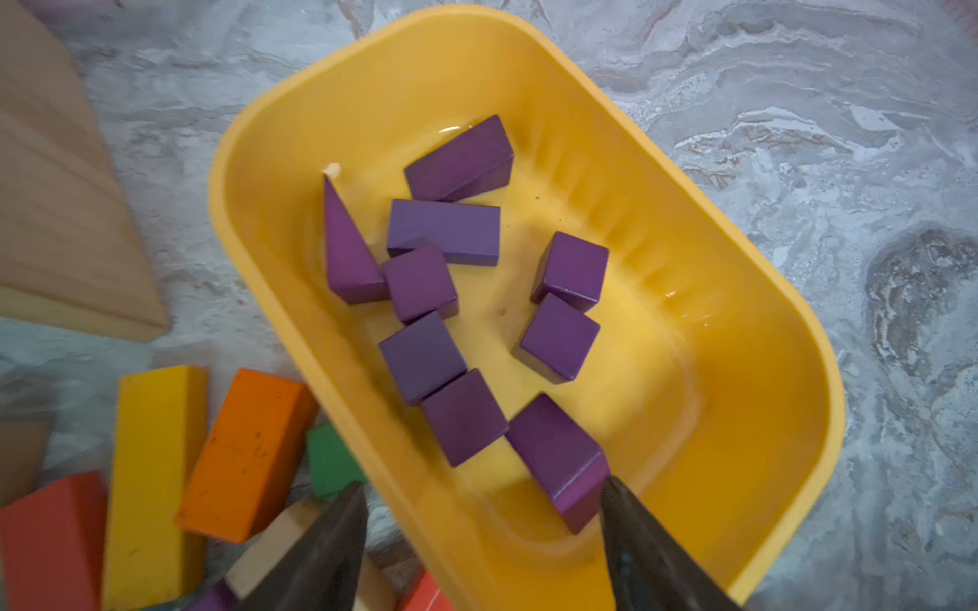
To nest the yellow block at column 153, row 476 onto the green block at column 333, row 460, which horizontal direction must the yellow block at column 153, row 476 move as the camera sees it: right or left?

Right

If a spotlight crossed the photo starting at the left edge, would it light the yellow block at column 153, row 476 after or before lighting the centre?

Before

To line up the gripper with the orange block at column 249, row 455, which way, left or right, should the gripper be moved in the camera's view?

Left

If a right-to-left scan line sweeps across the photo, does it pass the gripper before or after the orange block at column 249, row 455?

Before

